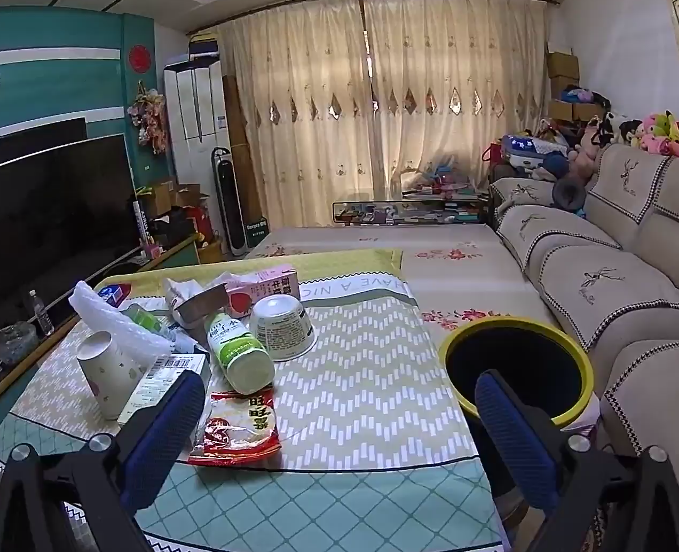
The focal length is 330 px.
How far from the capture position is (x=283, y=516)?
21.1 cm

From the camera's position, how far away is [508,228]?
1.898 metres

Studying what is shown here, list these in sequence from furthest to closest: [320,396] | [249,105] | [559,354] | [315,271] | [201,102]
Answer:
[249,105] → [201,102] → [315,271] → [559,354] → [320,396]

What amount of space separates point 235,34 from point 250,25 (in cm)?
18.6

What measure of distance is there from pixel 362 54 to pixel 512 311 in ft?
8.330

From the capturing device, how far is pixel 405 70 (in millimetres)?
2513

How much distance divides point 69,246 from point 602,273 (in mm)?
2730

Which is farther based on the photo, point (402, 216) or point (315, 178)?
point (315, 178)

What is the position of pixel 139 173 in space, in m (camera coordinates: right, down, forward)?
(-1.667, -0.859, 2.286)

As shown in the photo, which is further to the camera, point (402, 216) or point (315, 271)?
point (402, 216)

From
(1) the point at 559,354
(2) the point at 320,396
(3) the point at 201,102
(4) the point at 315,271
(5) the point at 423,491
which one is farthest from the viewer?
(3) the point at 201,102

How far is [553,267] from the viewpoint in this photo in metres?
1.239

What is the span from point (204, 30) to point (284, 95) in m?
1.281

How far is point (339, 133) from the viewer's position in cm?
292.0

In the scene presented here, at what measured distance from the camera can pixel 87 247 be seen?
165.5 cm

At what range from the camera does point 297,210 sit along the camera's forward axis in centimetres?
322.4

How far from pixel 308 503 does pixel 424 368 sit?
0.669 feet

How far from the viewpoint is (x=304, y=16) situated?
7.797ft

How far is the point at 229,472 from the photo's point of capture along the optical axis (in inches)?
9.90

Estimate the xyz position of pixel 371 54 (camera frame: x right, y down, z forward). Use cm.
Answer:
(29.3, -201.9, 249.4)

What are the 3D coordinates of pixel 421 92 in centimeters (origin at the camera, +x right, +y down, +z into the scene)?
(74.5, -166.1, 258.4)

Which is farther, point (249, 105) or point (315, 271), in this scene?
point (249, 105)

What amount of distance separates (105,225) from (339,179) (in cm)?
212.9
